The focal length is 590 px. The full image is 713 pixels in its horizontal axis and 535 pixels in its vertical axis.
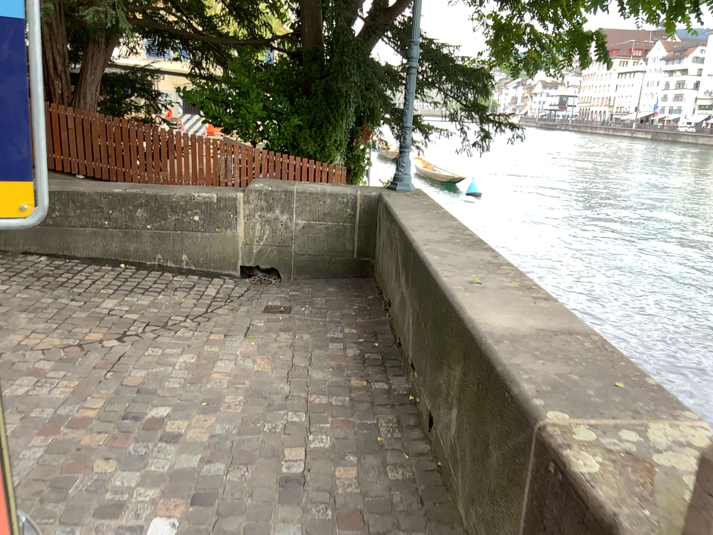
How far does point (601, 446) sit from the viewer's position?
4.32 ft

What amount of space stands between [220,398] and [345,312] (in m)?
1.66

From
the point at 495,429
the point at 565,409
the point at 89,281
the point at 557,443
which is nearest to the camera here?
the point at 557,443

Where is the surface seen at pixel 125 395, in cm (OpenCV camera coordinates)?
(-108, 61, 286)

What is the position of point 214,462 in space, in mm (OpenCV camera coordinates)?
(-540, 771, 2354)

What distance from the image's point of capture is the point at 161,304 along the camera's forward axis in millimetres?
4281

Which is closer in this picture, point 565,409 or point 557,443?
point 557,443

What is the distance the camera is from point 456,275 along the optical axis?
263 cm

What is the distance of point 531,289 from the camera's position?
8.24 feet

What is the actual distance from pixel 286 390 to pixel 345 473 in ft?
2.57

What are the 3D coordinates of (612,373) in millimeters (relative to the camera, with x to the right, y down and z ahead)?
(752, 303, 1704)

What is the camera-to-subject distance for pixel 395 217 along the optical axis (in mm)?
4137

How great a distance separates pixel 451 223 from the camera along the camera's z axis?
3.91m

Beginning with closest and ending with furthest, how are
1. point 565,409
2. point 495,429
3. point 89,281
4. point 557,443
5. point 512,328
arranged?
1. point 557,443
2. point 565,409
3. point 495,429
4. point 512,328
5. point 89,281

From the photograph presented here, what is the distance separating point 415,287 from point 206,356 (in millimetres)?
1253

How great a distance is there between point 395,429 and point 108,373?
152cm

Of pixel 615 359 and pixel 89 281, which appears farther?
pixel 89 281

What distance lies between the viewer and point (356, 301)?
473cm

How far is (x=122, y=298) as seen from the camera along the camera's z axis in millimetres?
4312

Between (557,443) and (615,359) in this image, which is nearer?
(557,443)

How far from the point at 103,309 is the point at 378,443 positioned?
2357 millimetres

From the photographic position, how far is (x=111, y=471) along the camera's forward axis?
2.27 metres

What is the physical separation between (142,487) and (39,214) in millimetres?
1143
